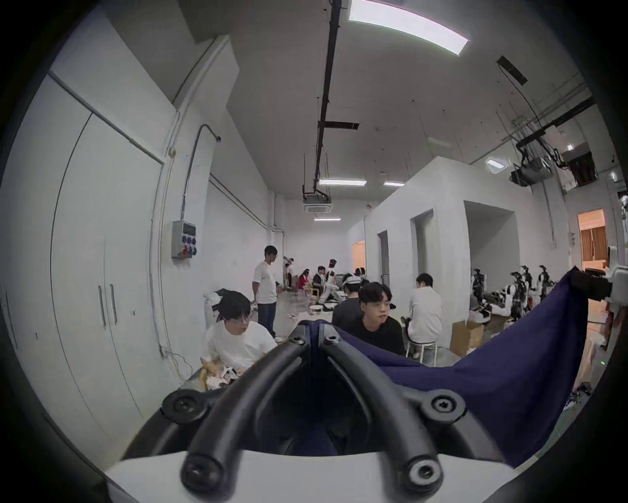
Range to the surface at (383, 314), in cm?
I'd estimate 105.7 centimeters.

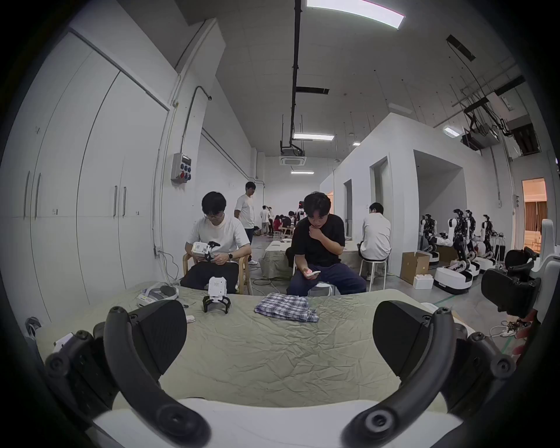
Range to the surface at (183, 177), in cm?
I'd estimate 191.5 centimeters.

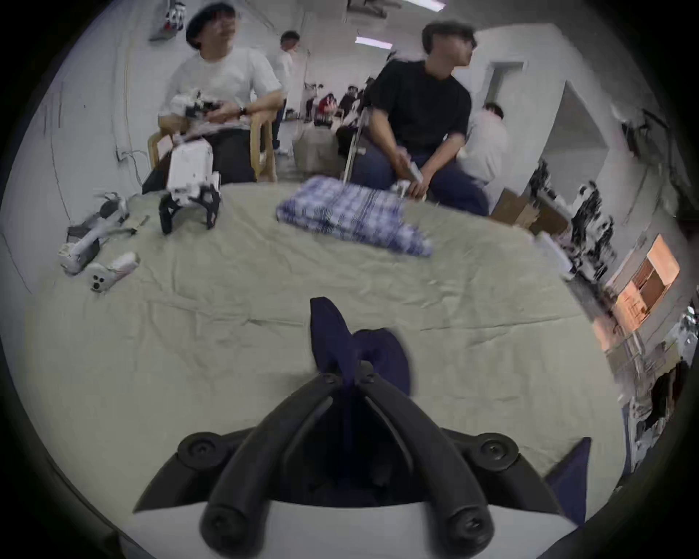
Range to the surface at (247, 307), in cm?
I'd estimate 26.9 centimeters.

